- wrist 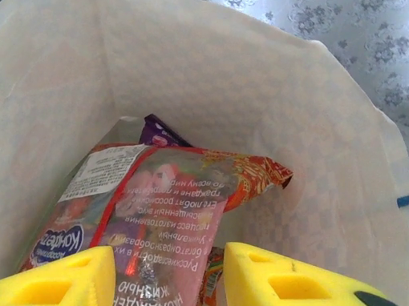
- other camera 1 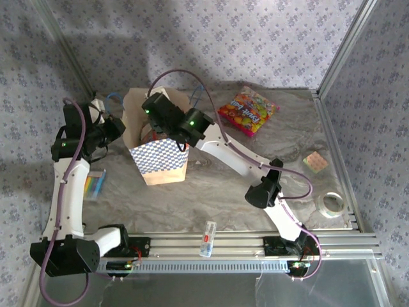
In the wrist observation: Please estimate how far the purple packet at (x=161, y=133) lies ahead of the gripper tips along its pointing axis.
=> 267 millimetres
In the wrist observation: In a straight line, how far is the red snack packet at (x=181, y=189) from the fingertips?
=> 128 millimetres
